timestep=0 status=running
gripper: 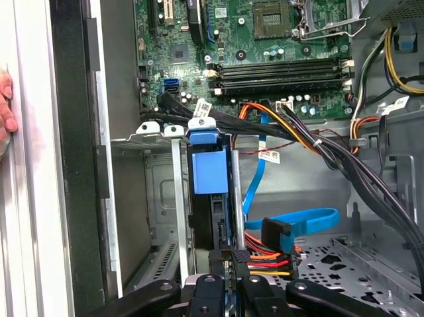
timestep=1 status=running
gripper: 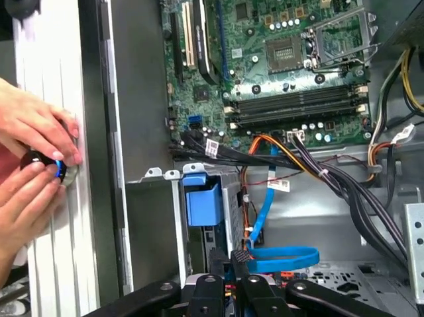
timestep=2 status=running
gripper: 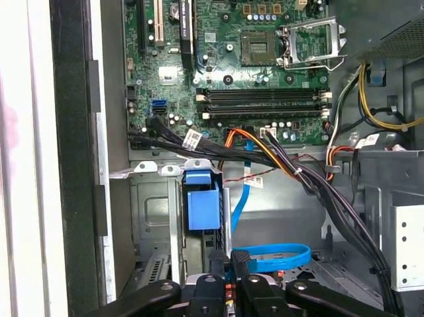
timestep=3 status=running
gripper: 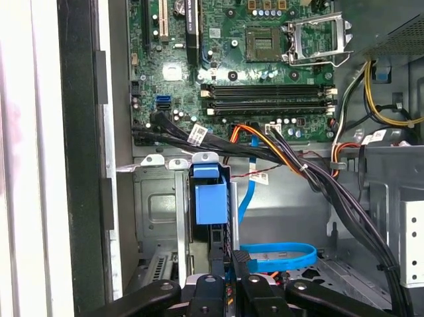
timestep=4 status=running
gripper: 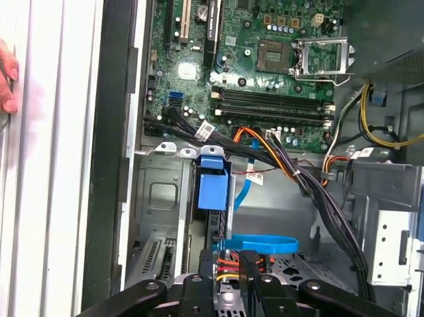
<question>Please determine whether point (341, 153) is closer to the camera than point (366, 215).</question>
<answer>no</answer>
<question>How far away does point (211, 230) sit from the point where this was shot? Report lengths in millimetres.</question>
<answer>205 mm</answer>
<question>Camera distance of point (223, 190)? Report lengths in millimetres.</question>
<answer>201 mm</answer>
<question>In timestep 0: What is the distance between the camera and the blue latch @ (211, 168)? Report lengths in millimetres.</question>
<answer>166 mm</answer>
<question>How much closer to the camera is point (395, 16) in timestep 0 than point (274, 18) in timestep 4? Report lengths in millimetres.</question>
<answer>80 mm</answer>
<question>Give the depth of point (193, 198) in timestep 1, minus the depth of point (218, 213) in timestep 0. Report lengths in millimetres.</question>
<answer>31 mm</answer>
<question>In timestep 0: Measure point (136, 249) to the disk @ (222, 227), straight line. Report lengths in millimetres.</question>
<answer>118 mm</answer>
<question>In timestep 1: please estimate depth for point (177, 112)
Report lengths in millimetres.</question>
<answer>359 mm</answer>
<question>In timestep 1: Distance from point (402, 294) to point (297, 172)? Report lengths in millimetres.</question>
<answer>150 mm</answer>
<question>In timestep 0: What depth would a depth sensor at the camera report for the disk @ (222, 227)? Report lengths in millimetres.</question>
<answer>172 mm</answer>
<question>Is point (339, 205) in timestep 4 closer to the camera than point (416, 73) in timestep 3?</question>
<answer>yes</answer>
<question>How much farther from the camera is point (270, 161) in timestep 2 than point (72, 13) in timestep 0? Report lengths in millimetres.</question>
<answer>123 mm</answer>
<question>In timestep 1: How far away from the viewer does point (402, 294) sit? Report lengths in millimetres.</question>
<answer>246 mm</answer>
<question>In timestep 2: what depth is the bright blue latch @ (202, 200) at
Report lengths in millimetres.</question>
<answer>177 mm</answer>
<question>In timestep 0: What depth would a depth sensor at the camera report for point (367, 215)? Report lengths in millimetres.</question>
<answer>262 mm</answer>
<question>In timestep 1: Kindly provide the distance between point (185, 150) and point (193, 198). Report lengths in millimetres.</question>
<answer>111 mm</answer>
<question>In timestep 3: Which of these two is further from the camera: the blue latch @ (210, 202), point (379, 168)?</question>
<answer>point (379, 168)</answer>
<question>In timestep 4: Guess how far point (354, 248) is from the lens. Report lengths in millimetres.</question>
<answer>245 mm</answer>
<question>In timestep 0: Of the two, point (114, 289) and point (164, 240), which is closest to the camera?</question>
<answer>point (114, 289)</answer>
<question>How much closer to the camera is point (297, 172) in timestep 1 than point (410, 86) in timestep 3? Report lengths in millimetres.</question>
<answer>60 mm</answer>
